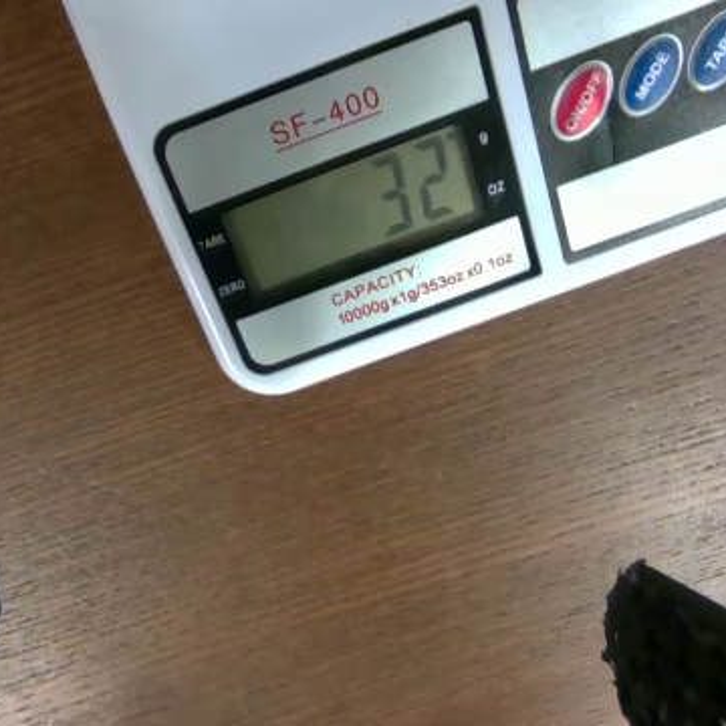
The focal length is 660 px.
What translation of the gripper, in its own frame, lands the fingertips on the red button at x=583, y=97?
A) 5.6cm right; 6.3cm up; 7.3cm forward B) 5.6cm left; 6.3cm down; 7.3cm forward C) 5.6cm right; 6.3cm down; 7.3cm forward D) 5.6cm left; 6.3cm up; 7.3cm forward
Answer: A)
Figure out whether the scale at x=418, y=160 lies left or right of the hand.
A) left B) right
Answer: B)
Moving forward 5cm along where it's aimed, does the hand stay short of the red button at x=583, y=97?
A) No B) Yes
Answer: B)
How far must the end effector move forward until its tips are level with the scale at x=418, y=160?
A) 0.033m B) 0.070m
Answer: B)
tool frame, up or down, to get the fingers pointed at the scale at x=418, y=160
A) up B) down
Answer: A)
